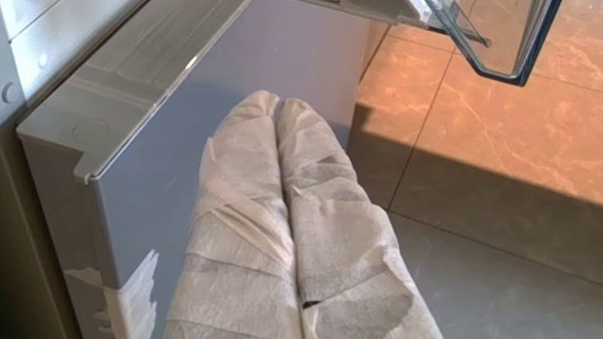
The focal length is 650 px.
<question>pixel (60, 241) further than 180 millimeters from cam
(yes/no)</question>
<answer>yes</answer>
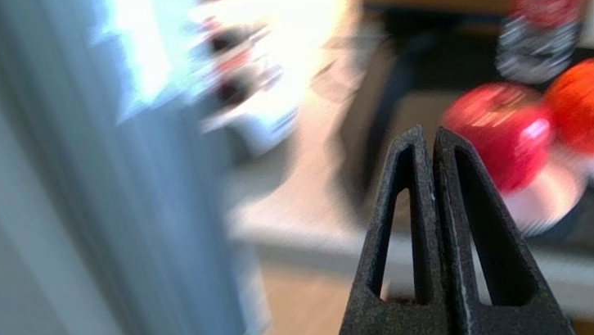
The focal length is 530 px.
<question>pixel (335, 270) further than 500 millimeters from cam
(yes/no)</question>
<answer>no</answer>
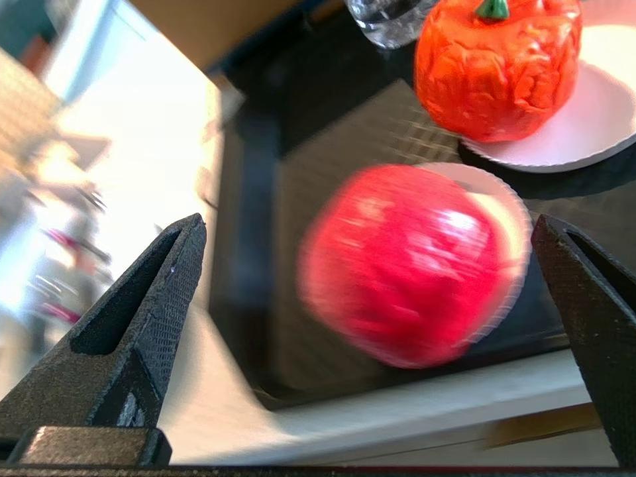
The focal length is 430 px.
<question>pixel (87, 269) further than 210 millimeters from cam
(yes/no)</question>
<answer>yes</answer>
